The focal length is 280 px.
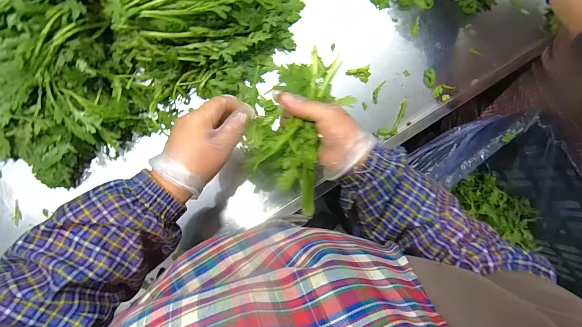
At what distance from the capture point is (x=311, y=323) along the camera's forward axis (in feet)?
0.533

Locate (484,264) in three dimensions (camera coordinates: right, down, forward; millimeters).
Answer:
(189, 99, 272)

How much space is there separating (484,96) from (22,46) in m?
0.782

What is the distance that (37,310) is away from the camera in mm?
225

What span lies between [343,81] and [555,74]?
0.334 m

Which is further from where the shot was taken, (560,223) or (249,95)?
(560,223)

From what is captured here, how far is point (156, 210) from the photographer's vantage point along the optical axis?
0.263 meters

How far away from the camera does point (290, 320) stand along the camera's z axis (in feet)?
0.535

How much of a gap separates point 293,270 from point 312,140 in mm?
165

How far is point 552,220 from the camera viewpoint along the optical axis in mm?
559

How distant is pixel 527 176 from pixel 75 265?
717 millimetres

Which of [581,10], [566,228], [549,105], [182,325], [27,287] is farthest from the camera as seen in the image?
[566,228]

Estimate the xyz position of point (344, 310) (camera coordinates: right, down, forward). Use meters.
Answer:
(0.031, 0.086, 0.161)

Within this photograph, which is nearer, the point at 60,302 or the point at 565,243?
the point at 60,302

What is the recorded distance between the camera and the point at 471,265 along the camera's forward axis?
0.273 m

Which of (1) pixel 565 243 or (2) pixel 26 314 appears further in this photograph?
(1) pixel 565 243

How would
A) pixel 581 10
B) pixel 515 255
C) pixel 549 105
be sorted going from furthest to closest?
pixel 549 105 > pixel 581 10 > pixel 515 255

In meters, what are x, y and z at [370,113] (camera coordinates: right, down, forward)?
(0.139, -0.087, 0.486)

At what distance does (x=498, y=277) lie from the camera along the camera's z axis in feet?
0.868

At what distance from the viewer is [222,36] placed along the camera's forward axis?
409mm

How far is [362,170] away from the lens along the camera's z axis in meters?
0.303

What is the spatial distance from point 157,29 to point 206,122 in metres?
0.174

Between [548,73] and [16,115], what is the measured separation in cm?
79.6
